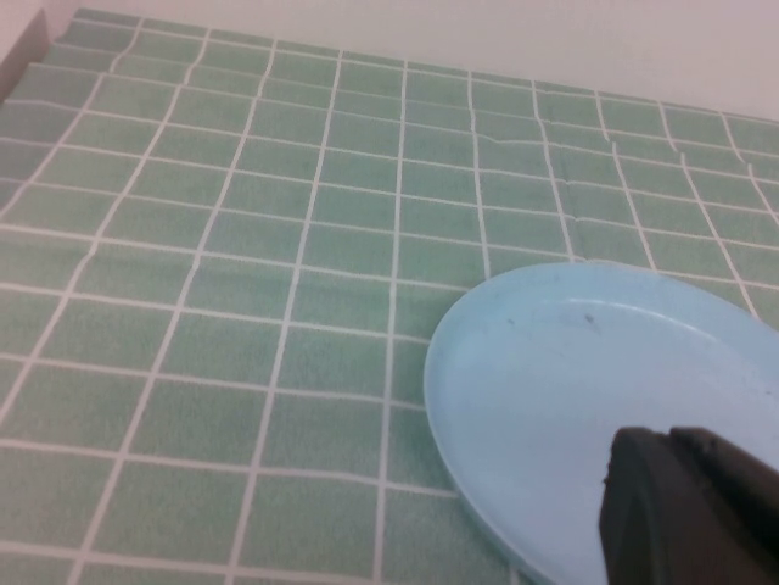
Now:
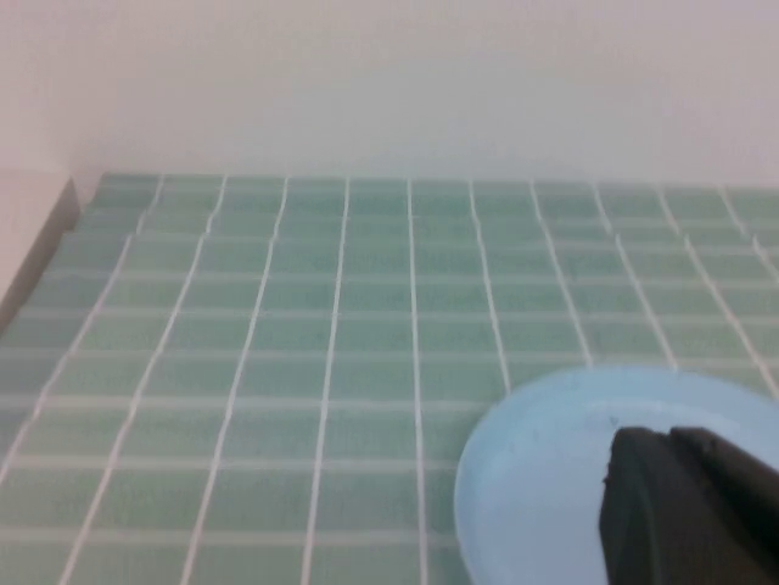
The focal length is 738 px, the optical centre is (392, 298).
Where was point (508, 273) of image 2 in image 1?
[499, 166]
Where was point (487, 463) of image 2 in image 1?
[459, 342]
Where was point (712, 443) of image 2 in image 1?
on the gripper
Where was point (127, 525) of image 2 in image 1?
[79, 357]
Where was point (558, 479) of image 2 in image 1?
[528, 365]
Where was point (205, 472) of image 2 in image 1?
[167, 314]
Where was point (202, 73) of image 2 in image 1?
out of view
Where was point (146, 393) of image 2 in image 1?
[109, 232]
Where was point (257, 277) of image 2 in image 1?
[236, 134]
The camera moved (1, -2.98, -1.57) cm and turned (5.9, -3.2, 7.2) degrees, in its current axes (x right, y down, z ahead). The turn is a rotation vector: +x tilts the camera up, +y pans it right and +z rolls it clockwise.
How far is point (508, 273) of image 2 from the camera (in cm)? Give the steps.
In image 1: (499, 166)
Lens distortion: small
Corrected for the turn = (499, 166) rotated by (-5.9, 3.2, -7.2) degrees = (527, 227)
Shift in y = 227 - 273 = -46 px
Pixels from centre = 227 - 298 = -71 px
Depth = (focal length × move down - pixels from centre × move ahead) / shift = (738 × (-2.98) - (-71) × (-1.57)) / (-46) = (-2199.24 - 111.47) / (-46) = -2310.71 / (-46) = 50.2 cm
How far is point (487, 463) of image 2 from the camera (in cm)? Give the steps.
In image 1: (459, 342)
Lens distortion: small
Corrected for the turn = (459, 342) rotated by (-5.9, 3.2, -7.2) degrees = (512, 408)
Shift in y = 408 - 463 = -55 px
Pixels from centre = 408 - 298 = 110 px
Depth = (focal length × move down - pixels from centre × move ahead) / shift = (738 × (-2.98) - 110 × (-1.57)) / (-55) = (-2199.24 - (-172.7)) / (-55) = -2026.54 / (-55) = 36.8 cm
